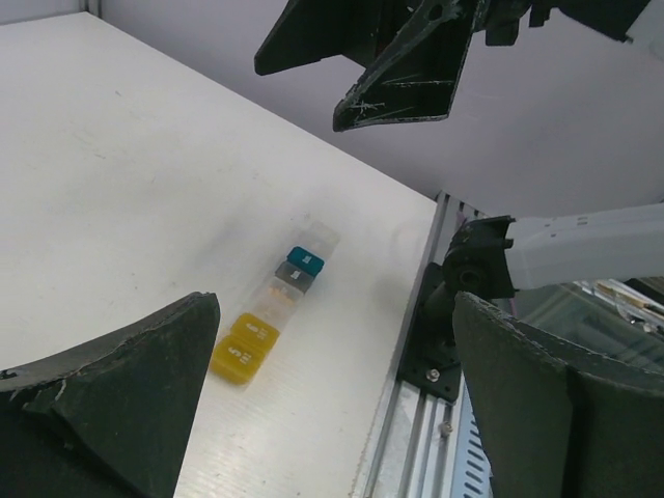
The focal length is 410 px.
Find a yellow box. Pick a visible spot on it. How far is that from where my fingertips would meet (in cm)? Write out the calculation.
Where the fingertips would meet: pixel (332, 302), depth ≈ 14.9 cm
Yellow box: pixel (236, 360), depth ≈ 34.9 cm
Ahead = object depth - fingertip depth = 34.9 - 14.9 = 20.0 cm
Right of the fingertips ≈ -8.3 cm
Down from the fingertips ≈ 7.4 cm
Distance = √(ahead² + right² + down²) = √(20.0² + (-8.3)² + 7.4²) = 22.9 cm
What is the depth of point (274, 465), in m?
0.33
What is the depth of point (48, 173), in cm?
43.9
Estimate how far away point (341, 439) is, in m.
0.36
